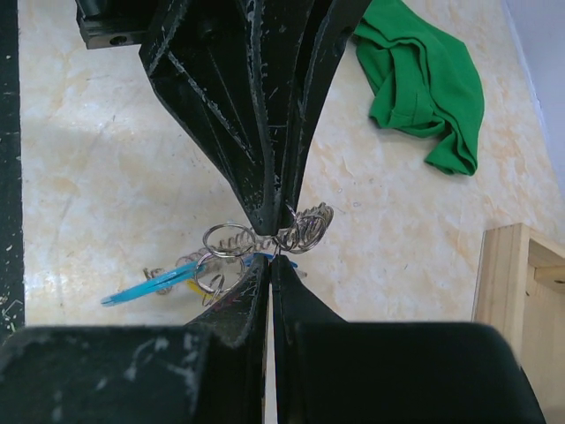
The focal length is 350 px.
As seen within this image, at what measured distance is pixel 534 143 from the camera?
1.786 ft

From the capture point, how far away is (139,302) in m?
0.282

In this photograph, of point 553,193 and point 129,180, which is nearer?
point 129,180

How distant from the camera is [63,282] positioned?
26.5cm

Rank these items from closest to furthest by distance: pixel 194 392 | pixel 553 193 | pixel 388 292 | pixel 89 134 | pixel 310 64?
pixel 194 392 → pixel 310 64 → pixel 89 134 → pixel 388 292 → pixel 553 193

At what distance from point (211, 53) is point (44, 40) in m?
0.281

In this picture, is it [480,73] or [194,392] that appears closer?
[194,392]

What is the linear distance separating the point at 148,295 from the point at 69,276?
61 millimetres

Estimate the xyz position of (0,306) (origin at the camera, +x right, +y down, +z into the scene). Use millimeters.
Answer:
(-213, 69, 258)

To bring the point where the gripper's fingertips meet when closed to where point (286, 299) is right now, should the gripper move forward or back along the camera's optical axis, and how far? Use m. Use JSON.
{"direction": "back", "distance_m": 0.056}

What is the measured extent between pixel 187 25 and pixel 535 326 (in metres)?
0.532

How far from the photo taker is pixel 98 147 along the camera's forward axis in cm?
29.8

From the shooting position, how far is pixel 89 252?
0.277 metres

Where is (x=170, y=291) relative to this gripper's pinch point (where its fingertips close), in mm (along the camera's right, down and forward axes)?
(-91, 44, 143)

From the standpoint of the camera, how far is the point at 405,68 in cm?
39.6

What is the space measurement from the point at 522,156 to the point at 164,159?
51.9cm

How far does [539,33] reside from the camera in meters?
0.567

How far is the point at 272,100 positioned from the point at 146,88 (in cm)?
27.2

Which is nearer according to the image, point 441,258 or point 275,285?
point 275,285

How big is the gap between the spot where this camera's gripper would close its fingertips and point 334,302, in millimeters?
217

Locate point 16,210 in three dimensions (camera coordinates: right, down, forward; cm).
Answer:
(-21.1, -0.3, 27.2)

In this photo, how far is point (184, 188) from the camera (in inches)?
12.52

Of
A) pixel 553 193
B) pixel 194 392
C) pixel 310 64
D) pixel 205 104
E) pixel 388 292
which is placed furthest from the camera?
pixel 553 193

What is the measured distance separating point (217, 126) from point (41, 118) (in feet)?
0.778

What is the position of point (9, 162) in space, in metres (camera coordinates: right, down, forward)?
(-0.223, -0.043, 0.279)

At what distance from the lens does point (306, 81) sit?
0.108 meters

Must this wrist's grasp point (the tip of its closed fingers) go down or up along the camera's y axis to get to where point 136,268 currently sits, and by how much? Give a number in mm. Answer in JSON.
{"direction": "down", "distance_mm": 25}
